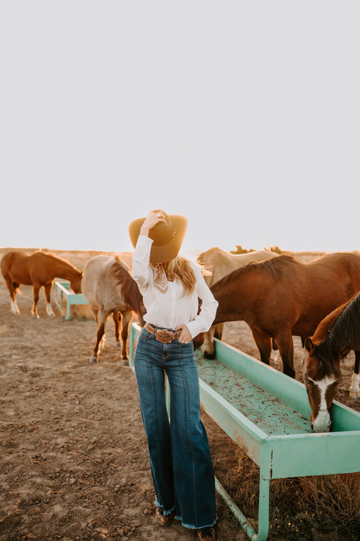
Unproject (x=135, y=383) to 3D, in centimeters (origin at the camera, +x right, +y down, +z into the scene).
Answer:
(-61, 155, 469)

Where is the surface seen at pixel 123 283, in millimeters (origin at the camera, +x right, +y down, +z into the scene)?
(-808, 188, 4895)

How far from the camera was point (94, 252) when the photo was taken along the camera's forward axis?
3941 cm

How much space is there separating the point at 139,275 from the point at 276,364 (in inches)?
170

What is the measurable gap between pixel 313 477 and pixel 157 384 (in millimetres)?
1314

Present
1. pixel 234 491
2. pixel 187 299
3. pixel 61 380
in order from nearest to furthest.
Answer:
pixel 187 299 < pixel 234 491 < pixel 61 380

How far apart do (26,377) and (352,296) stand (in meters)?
4.44

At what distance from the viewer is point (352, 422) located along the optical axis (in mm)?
2199

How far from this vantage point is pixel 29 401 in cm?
400

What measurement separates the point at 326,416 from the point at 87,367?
391 cm

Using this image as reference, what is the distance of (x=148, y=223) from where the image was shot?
1.85 metres

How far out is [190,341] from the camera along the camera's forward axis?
2.01 metres

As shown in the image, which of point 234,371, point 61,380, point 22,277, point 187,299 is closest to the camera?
point 187,299

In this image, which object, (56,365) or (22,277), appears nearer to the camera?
(56,365)

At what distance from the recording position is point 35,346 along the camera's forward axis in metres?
6.32

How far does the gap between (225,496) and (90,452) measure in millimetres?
1319

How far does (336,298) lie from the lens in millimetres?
4004

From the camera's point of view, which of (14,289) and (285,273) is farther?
(14,289)

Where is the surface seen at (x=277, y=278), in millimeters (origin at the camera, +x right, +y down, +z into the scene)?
(1101, 94, 3855)

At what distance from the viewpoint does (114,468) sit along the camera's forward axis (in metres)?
2.79

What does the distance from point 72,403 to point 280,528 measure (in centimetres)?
273

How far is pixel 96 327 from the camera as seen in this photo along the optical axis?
8211mm

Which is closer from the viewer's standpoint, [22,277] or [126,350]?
[126,350]
